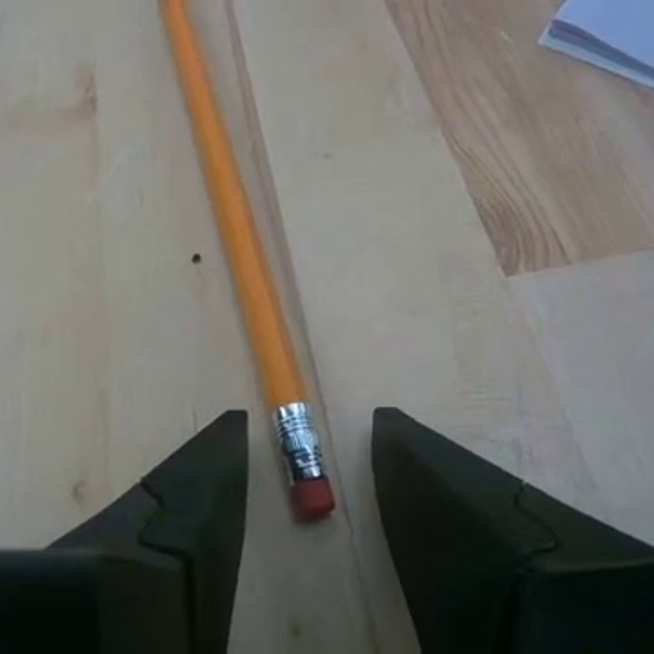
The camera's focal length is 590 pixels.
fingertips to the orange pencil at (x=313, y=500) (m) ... 0.013
